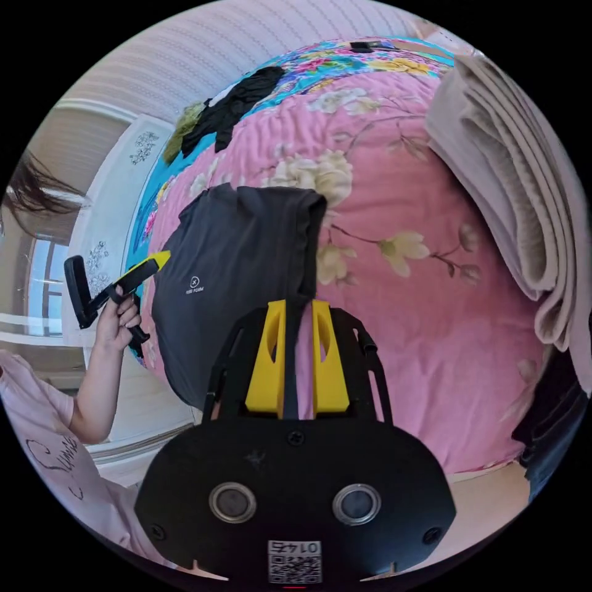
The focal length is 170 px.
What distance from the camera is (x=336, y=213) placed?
20.5 cm

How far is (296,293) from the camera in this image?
0.713 feet

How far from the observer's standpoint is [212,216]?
325mm

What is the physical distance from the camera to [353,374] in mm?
69

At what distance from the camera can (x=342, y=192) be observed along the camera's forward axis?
0.202m

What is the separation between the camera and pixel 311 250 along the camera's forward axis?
217 millimetres

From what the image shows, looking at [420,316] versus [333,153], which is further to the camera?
[333,153]

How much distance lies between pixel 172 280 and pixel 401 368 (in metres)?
0.511

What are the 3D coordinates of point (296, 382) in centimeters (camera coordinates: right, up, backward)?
(-0.1, -10.8, -22.2)

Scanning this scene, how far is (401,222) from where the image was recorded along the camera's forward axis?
165 mm

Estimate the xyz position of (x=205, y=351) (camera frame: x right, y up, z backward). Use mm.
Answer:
(-185, -97, -310)

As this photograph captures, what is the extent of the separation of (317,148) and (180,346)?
50.4 cm

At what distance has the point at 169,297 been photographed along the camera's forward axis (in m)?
0.389

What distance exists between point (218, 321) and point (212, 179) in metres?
0.374

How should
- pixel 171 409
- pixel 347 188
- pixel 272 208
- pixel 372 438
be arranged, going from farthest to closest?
pixel 171 409, pixel 272 208, pixel 347 188, pixel 372 438

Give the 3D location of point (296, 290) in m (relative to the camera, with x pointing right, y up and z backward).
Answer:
(-0.001, 0.016, -0.218)

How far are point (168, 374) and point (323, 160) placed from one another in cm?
64.9

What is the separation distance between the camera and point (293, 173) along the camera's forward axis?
24.5cm

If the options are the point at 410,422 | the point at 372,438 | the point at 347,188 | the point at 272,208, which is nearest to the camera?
the point at 372,438

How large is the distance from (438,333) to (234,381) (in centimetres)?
18.7

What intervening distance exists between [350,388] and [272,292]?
0.192m

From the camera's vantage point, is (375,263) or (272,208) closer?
(375,263)

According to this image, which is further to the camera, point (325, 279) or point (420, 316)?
point (325, 279)
